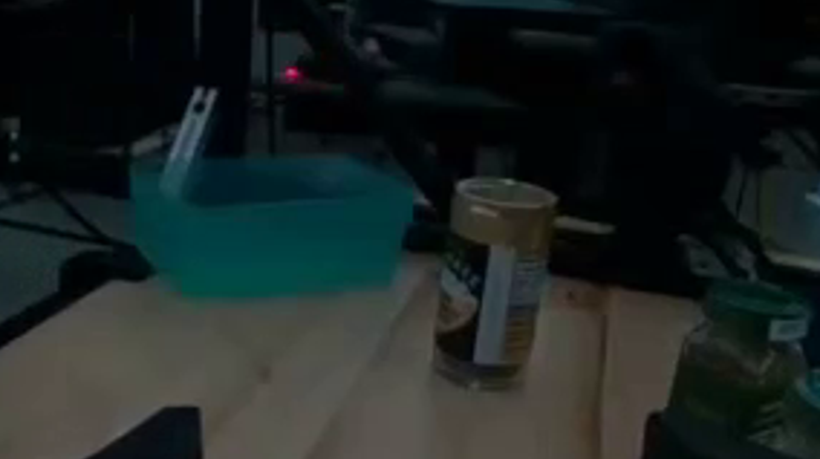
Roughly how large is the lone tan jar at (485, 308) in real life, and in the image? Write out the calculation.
Physical size ~ 11.9 cm
Edge pixels: (471, 380), (512, 179)
Apparent size = sqrt((512 - 471)**2 + (380 - 179)**2) = 205 px
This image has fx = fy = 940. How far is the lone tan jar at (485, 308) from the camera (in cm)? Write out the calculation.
Distance from the camera = focal length * physical size / apparent size = 940 * 11.9 / 205 = 54.6 cm
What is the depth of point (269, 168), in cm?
73.7
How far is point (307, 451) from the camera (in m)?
0.461
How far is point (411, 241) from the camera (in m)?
0.780
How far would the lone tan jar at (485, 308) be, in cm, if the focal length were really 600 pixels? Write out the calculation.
Distance from the camera = focal length * physical size / apparent size = 600 * 11.9 / 205 = 34.8 cm
